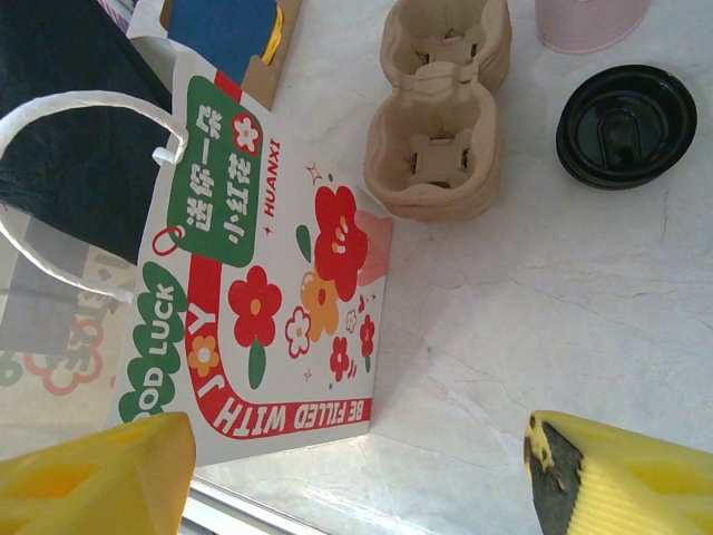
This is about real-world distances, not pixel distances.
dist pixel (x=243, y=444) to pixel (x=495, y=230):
27.6 centimetres
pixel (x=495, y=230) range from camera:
39.4 centimetres
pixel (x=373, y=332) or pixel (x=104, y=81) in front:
Pixel (x=104, y=81)
